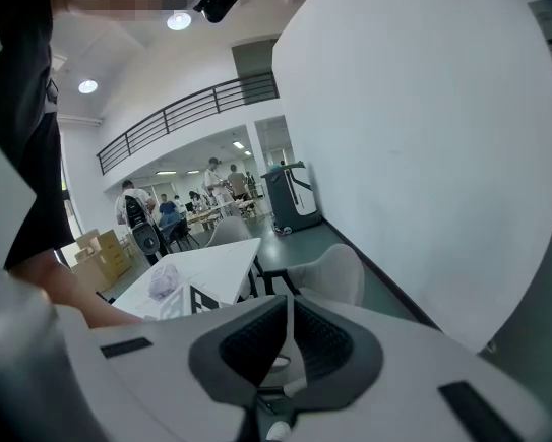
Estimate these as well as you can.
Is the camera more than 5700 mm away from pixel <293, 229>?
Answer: no
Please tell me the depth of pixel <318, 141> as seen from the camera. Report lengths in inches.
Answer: 67.4
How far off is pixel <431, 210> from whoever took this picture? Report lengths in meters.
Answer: 0.510
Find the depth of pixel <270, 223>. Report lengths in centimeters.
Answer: 307.3
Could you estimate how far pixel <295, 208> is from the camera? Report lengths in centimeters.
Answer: 226.6
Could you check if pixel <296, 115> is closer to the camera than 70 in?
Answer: no
